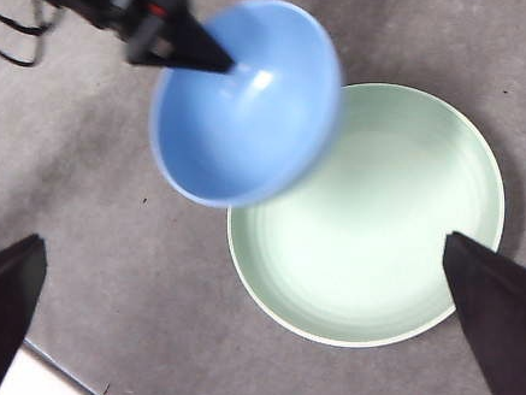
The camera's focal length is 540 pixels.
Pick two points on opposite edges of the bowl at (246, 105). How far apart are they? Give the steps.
Real span ≈ 14.5 cm
Edge pixels: (177, 190), (318, 23)
Span in the image = √((318 − 177)² + (190 − 23)²) = 219 px
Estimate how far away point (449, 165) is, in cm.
39.4
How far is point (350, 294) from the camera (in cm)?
38.1
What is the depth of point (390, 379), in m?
0.350
